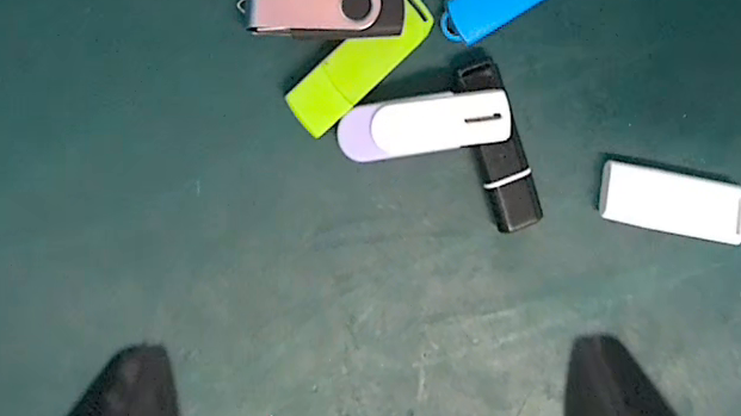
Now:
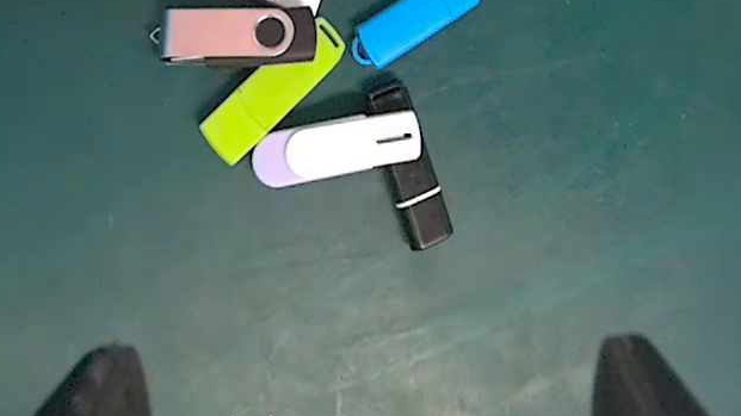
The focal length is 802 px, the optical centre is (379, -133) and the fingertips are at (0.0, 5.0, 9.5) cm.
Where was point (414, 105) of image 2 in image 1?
[505, 84]
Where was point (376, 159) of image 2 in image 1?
[464, 138]
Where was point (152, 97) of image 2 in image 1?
[238, 66]
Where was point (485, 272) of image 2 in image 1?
[576, 257]
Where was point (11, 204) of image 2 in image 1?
[102, 165]
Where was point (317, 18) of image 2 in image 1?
out of view
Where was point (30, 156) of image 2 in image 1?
[120, 120]
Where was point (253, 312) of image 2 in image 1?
[336, 284]
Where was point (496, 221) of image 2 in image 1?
[590, 205]
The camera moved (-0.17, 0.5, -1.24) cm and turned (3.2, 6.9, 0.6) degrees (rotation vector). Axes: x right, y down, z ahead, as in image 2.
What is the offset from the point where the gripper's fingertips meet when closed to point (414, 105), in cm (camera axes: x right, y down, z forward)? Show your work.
Same point in image 1: (505, 84)
Lens distortion: small, but non-square pixels can throw off triangulation
Depth: about 30.3 cm
Right of the camera: about 1.3 cm
Down from the camera: about 8.4 cm
From the fingertips = (right, down, depth) - fingertips = (1.3, 8.4, 30.3) - (0.0, 5.0, 9.5) = (1.3, 3.4, 20.8) cm
If I closed now, would that point be between the fingertips? no
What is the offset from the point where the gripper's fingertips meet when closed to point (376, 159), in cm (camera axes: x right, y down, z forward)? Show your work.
Same point in image 1: (464, 138)
Lens distortion: small
Without the rotation = (464, 138) rotated by (-3.2, -6.9, -0.6) degrees = (371, 187)
Disparity in y = 187 - 159 = 28 px
Pixels from centre = 187 - (-133) = 320 px
Depth = (focal length * move down - pixels from centre * move ahead) / disparity = (802 * 0.5 - 320 * (-1.24)) / 28 = (401 - (-396.8)) / 28 = 797.8 / 28 = 28.5 cm
Right of the camera: about -0.1 cm
Down from the camera: about 9.7 cm
From the fingertips = (right, down, depth) - fingertips = (-0.1, 9.7, 28.5) - (0.0, 5.0, 9.5) = (-0.1, 4.7, 19.0) cm
If I closed now, would that point be between the fingertips? no
